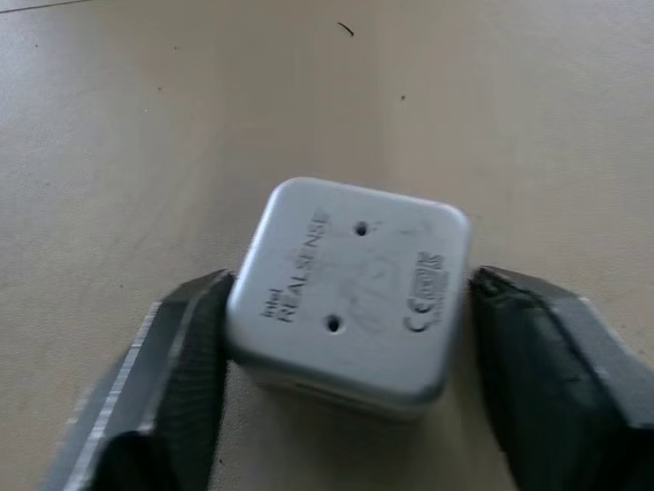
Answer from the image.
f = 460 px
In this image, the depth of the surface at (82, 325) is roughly 4.4 inches.
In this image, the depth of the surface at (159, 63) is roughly 6.2 inches.
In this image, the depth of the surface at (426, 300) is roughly 3.3 inches.
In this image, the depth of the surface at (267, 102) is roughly 5.8 inches.
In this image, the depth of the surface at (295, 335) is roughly 3.2 inches.
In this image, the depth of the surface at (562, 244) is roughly 4.5 inches.
